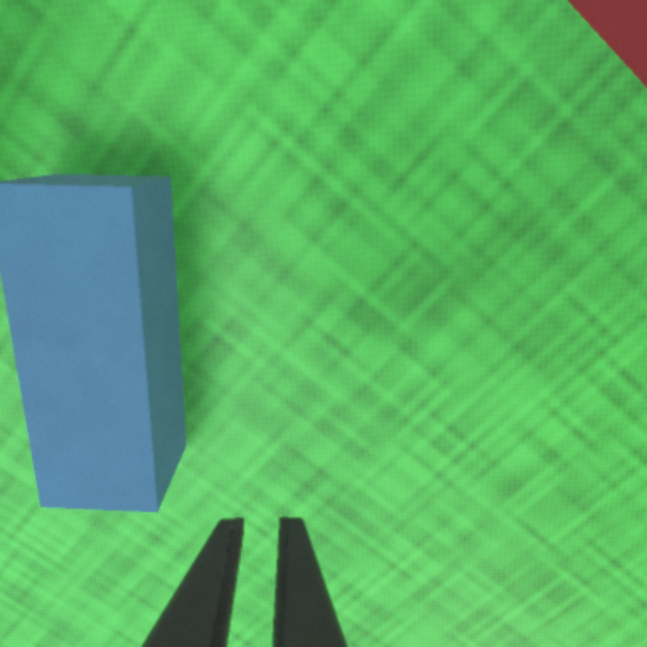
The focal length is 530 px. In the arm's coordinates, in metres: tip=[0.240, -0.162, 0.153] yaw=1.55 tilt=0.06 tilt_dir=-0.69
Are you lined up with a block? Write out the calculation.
Block: pixel (95, 334)
Spot straight below the gripper: (282, 382)
Error right in the image ≈ -0.049 m
Error up in the image ≈ 0.033 m
Image right, in the arm's axes = (cos(yaw), sin(yaw)) = (cos(1.55), sin(1.55)) = (0.021, 1.000)
Image up, in the arm's axes = (-sin(yaw), cos(yaw)) = (-1.000, 0.021)
Move = error right * image right + error up * image up = -0.049 * (0.021, 1.000) + 0.033 * (-1.000, 0.021) = (-0.034, -0.048) m
New position = tip + move = (0.240, -0.162) + (-0.034, -0.048) = (0.206, -0.210) m
Distance to move = sqrt((-0.034)^2 + (-0.048)^2) = 0.059 m
Lined up (within 0.02 m)? 0.059 >= 0.02, so no
